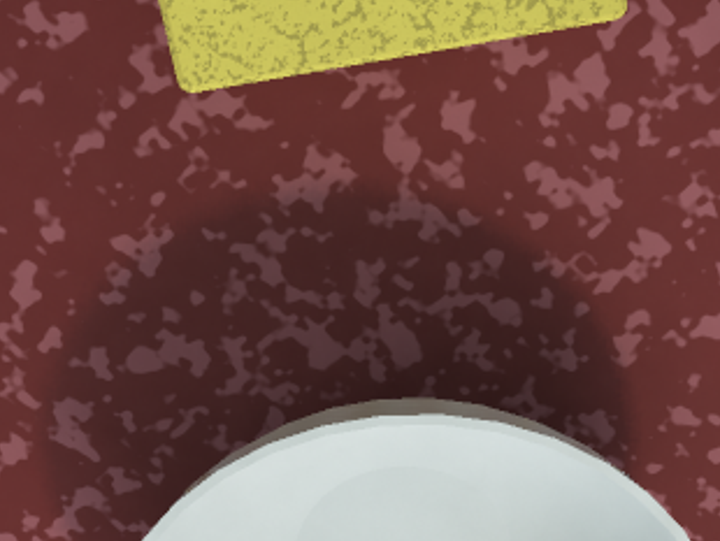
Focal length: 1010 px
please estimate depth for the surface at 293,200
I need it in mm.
Around 296mm.

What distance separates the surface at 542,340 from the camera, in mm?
Around 317mm.

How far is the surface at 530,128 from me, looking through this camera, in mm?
Around 288mm.

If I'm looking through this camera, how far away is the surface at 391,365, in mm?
Around 320mm.

